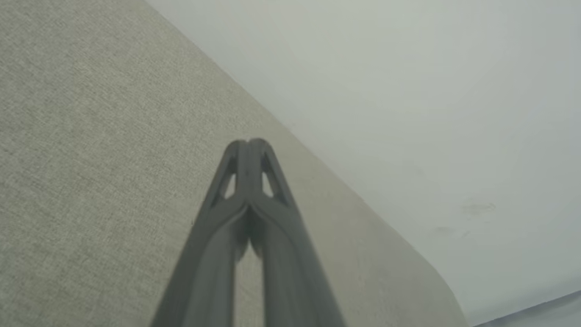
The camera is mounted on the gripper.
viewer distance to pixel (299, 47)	59.5cm.
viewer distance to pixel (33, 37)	21.6cm.
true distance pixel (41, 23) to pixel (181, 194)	15.5cm.
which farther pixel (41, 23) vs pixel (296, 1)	Pixel (296, 1).
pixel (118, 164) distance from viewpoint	22.0cm.
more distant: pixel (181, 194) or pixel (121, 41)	Pixel (121, 41).
